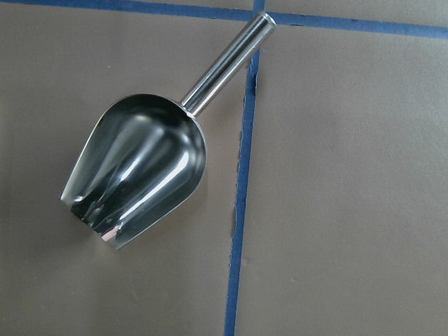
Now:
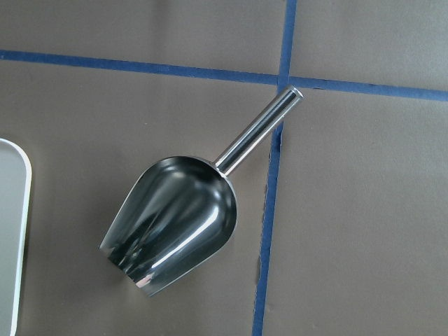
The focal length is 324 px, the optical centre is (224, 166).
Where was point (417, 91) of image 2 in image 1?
[403, 27]
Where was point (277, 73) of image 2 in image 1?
[251, 8]
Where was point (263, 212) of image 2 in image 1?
[238, 161]
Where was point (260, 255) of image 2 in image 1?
[235, 206]
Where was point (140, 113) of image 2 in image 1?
[102, 55]
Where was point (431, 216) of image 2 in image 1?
[416, 162]
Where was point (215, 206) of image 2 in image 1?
[184, 152]
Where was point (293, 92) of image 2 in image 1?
[265, 19]
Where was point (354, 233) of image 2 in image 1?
[335, 181]
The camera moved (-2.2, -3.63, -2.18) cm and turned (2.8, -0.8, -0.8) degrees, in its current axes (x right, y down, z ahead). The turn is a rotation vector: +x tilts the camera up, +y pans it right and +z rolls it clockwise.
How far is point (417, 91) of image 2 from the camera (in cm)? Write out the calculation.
Same point in image 1: (403, 27)
Lens distortion: small
Corrected for the turn = (403, 27) rotated by (-2.8, 0.8, 0.8) degrees = (407, 47)
Shift in y = 47 − 91 = -44 px
Pixels from centre = 47 − 166 = -119 px
Depth = (focal length × move down − pixels from centre × move ahead) / shift = (324 × (-3.63) − (-119) × (-2.18)) / (-44) = (-1176.12 − 259.42) / (-44) = -1435.54 / (-44) = 32.6 cm
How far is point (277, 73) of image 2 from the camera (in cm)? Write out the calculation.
Same point in image 1: (251, 8)
Lens distortion: small
Corrected for the turn = (251, 8) rotated by (-2.8, 0.8, 0.8) degrees = (257, 27)
Shift in y = 27 − 73 = -46 px
Pixels from centre = 27 − 166 = -139 px
Depth = (focal length × move down − pixels from centre × move ahead) / shift = (324 × (-3.63) − (-139) × (-2.18)) / (-46) = (-1176.12 − 303.02) / (-46) = -1479.14 / (-46) = 32.2 cm
